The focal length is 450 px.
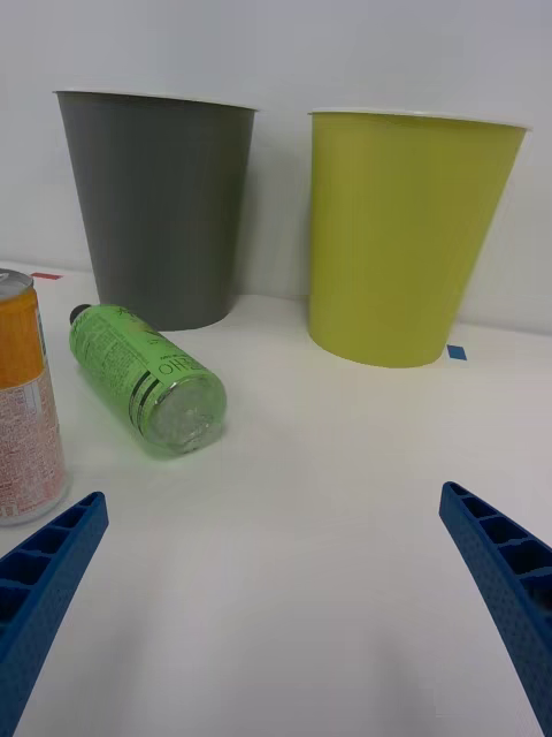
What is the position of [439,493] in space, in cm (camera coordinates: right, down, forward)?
(11.2, 8.4, 30.5)

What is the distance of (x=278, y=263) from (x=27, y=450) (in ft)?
1.497

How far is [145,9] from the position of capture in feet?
1.675

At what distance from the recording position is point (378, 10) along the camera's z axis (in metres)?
0.473

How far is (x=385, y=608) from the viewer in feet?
0.741

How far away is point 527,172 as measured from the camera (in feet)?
1.707

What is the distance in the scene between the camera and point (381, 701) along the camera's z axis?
0.614 ft

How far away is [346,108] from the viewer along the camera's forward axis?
0.521 metres

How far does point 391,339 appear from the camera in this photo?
17.93 inches

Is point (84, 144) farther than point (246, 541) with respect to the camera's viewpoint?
Yes

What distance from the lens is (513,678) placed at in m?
0.200

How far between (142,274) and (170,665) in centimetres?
37.3

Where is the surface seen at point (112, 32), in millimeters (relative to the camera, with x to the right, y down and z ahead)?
(-192, -397, 527)

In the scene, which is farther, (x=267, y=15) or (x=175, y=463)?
(x=267, y=15)

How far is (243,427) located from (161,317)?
0.205 meters

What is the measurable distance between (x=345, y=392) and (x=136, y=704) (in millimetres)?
292

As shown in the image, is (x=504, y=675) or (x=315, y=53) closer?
(x=504, y=675)

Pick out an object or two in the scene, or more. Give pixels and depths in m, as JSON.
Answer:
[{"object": "gray bin", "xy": [160, 207], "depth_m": 0.440}, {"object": "orange can", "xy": [23, 396], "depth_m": 0.221}, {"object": "green-labelled plastic bottle", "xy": [144, 379], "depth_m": 0.296}, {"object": "light green bin", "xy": [403, 236], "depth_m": 0.400}]
